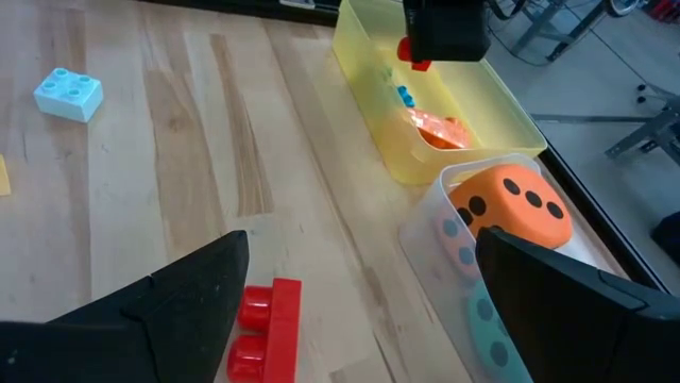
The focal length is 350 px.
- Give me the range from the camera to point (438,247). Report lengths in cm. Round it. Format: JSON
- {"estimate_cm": 27}
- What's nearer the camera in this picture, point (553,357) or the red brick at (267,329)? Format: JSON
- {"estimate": "point (553,357)"}
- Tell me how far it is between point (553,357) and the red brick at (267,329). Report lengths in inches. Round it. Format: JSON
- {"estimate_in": 7}
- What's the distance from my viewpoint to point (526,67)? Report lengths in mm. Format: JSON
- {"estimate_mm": 2754}
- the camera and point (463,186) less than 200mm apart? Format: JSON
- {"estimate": false}
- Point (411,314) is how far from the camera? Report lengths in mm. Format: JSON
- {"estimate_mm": 282}
